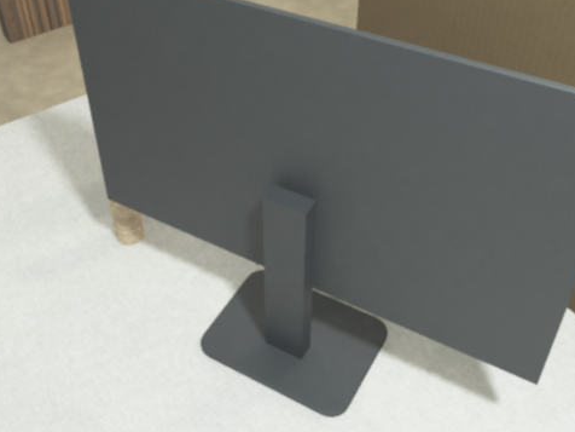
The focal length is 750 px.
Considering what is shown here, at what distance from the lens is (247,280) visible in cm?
111.8

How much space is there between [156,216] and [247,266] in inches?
7.28

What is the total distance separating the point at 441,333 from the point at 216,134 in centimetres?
34.3

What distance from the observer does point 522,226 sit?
73.1 centimetres

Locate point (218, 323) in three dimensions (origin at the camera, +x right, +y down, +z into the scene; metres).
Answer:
(-0.098, 0.150, 1.061)

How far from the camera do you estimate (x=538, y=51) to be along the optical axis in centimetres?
140.9

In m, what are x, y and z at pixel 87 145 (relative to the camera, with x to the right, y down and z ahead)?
(-0.367, -0.128, 1.353)

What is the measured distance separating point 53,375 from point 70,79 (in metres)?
1.99

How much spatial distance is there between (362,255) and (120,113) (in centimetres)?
34.7

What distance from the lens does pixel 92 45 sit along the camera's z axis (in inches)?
34.33

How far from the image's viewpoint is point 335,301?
109.2cm

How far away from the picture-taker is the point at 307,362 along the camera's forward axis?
1019mm

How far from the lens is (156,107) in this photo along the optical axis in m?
0.89

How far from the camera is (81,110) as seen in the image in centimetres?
143.0

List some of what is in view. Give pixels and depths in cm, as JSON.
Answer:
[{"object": "monitor", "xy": [344, 178], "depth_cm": 80.6}, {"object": "cylinder", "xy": [126, 224], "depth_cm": 114.4}]
